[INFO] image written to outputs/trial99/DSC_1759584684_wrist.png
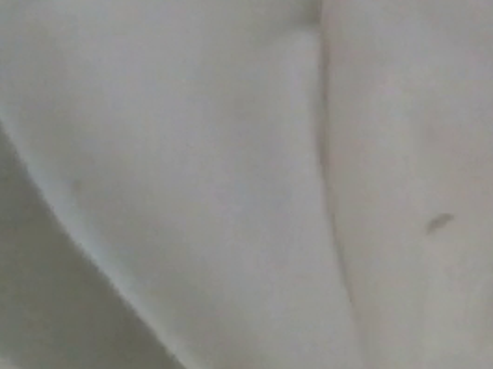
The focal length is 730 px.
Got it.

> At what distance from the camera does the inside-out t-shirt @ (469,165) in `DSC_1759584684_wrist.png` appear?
Close to 153 millimetres.
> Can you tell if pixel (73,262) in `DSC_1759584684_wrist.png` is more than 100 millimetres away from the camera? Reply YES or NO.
YES.
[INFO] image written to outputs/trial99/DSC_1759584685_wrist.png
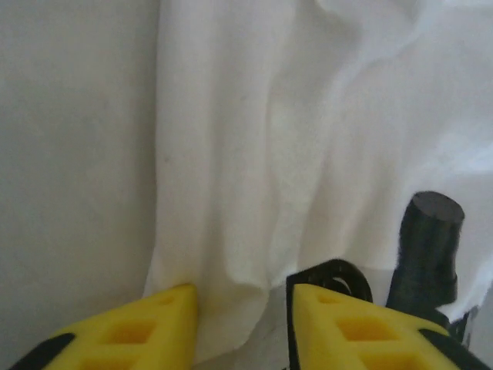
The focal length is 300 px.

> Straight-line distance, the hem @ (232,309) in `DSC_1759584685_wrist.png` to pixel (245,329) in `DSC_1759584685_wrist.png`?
It's about 8 millimetres.
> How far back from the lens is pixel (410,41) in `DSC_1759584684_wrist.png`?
161 millimetres or so.
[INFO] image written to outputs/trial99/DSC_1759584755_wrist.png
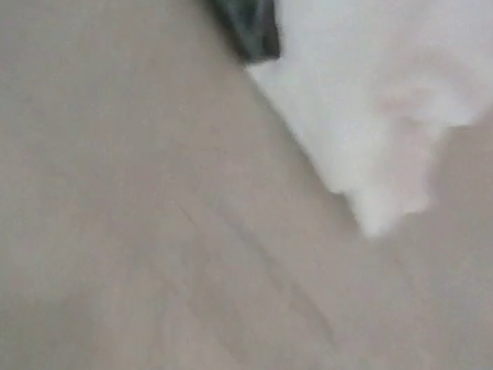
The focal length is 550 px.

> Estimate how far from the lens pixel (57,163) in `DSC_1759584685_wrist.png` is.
Its depth is about 72 millimetres.
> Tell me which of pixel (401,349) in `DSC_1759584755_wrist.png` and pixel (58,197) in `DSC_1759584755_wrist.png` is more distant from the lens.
Probably pixel (401,349) in `DSC_1759584755_wrist.png`.
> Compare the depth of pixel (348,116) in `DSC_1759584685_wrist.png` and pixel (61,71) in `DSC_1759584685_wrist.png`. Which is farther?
Pixel (348,116) in `DSC_1759584685_wrist.png`.
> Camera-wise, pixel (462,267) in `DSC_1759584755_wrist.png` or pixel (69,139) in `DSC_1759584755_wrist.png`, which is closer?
I'd say pixel (69,139) in `DSC_1759584755_wrist.png`.
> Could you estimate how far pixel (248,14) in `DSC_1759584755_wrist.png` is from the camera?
About 197 millimetres.
